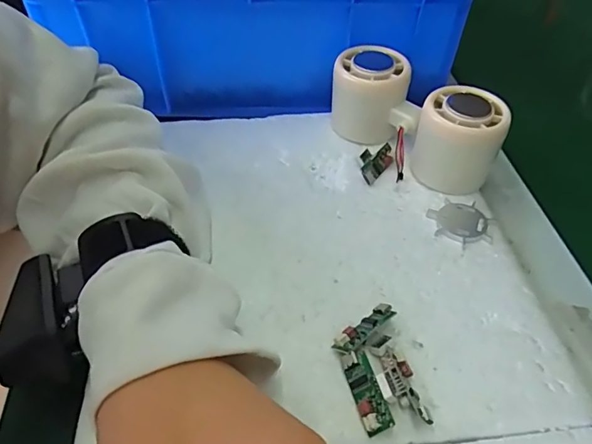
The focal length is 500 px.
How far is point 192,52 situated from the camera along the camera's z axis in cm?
39.3

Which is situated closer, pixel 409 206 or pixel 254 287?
pixel 254 287

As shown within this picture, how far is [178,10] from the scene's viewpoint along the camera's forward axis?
14.47 inches

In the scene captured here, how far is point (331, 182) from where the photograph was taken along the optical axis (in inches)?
14.19

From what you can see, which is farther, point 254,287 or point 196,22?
point 196,22

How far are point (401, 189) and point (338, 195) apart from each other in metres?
0.044

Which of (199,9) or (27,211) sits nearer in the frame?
(27,211)

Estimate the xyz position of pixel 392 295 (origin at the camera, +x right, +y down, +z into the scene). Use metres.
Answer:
(0.055, 0.042, 0.289)

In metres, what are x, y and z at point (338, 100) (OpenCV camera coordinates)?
(0.032, -0.094, 0.385)

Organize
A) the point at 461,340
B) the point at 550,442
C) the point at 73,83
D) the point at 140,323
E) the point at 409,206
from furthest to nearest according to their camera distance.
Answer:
the point at 409,206, the point at 73,83, the point at 461,340, the point at 550,442, the point at 140,323

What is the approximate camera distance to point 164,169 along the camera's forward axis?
26.9cm

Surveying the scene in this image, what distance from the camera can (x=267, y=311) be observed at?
284 millimetres

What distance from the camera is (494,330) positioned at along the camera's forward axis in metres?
0.274

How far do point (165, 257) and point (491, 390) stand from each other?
171mm

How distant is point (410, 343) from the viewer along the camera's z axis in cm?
26.9

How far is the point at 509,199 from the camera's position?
36.7cm

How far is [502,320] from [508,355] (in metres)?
0.022

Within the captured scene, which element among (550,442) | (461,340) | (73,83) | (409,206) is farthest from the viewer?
(409,206)

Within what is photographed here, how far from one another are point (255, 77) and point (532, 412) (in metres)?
0.301

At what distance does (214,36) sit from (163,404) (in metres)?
0.291

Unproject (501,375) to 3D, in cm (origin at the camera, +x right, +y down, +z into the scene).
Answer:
(10.4, 7.8, 25.4)

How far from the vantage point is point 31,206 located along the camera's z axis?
0.282 m

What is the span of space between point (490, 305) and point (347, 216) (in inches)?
4.06
